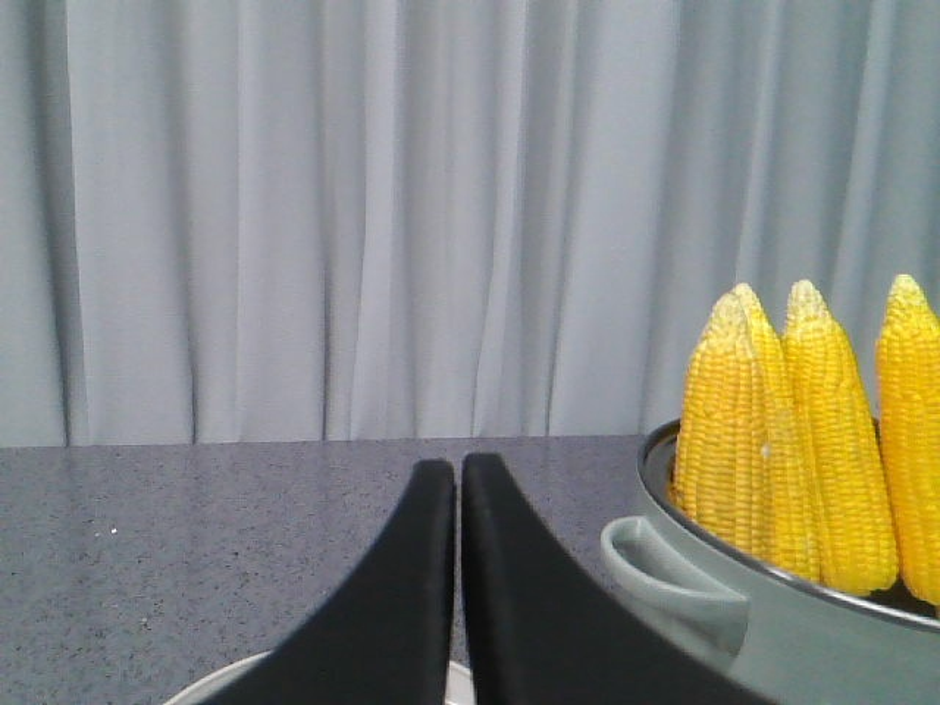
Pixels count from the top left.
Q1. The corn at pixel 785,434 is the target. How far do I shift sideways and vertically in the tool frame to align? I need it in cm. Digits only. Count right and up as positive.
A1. (19.2, -13.9)

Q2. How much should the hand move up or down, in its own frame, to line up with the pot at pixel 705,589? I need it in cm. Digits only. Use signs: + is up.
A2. -14.8

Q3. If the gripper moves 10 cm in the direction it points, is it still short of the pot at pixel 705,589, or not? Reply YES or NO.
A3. YES

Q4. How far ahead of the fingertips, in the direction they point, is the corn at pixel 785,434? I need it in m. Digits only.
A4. 0.255

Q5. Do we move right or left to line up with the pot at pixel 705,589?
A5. right

